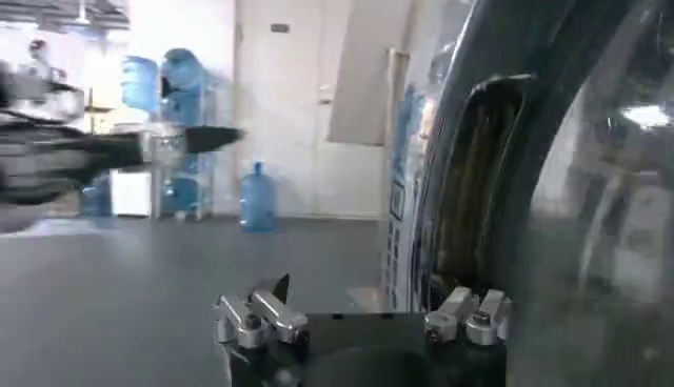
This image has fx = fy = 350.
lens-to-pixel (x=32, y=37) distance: 1.9 m
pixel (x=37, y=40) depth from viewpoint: 1.9 m
